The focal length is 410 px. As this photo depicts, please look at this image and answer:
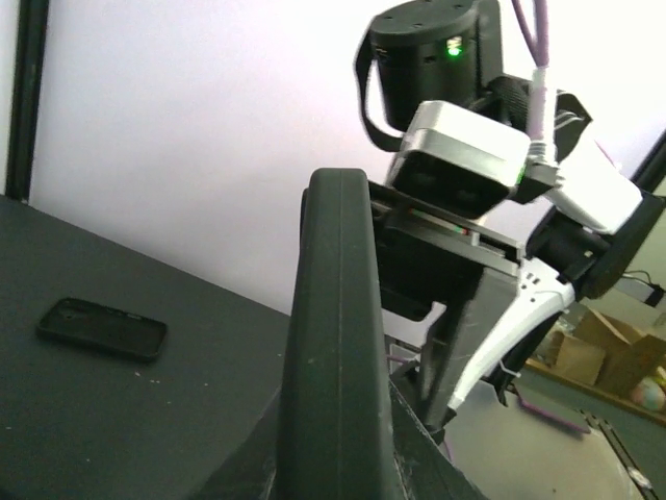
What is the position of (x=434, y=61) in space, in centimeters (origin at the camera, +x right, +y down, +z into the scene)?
(5.4, -10.4, 22.1)

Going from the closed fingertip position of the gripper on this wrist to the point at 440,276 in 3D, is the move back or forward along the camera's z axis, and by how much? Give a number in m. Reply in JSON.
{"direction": "forward", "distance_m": 0.114}

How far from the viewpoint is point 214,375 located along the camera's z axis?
0.563m

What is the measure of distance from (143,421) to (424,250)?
41.6 centimetres

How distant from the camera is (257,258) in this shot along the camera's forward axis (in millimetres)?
788

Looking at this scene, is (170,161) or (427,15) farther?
(170,161)

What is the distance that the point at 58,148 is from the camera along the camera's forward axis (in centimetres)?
75.1

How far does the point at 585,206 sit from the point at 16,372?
0.621m

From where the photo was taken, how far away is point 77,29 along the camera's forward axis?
66.9cm

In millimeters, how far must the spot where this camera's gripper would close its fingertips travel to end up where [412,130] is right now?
105

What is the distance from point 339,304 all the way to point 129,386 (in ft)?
1.666

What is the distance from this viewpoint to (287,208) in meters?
0.749

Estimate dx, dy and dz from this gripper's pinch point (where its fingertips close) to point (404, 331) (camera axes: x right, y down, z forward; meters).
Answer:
(0.141, 0.126, 0.732)

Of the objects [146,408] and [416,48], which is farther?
[146,408]

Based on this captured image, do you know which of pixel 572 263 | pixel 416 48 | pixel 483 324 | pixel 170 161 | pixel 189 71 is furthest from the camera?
pixel 170 161

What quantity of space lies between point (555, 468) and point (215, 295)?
0.641 metres

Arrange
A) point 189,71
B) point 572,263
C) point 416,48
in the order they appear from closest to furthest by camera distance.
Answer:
point 416,48
point 572,263
point 189,71

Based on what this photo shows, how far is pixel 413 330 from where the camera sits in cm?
82.6

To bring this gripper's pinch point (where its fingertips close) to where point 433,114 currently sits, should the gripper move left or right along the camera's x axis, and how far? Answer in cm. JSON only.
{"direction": "right", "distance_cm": 3.6}

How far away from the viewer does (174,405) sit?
495 millimetres

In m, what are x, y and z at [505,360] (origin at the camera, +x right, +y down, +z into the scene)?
(0.339, 0.214, 0.805)

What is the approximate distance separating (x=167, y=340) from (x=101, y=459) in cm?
19.6

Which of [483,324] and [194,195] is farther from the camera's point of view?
[194,195]

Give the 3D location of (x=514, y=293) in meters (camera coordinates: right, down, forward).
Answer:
(0.084, 0.019, 0.189)

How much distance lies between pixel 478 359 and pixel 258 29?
58.5 cm

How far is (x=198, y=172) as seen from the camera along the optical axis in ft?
2.432

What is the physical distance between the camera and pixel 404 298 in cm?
23.2
